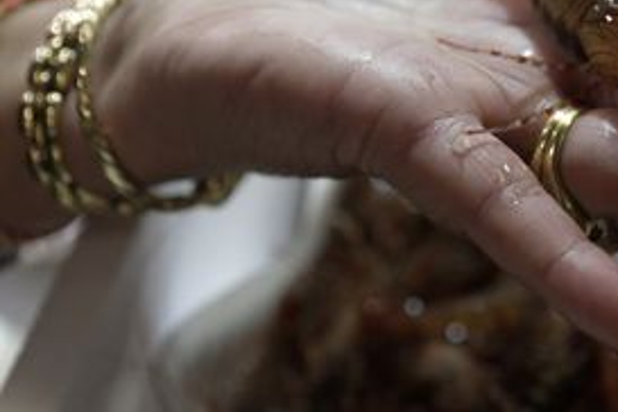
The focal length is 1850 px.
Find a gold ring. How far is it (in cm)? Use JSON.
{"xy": [553, 168], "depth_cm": 35.1}
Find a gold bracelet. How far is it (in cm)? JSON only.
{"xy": [71, 75], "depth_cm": 39.6}
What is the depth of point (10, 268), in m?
0.43
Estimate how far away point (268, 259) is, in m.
0.45
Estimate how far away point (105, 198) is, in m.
0.40
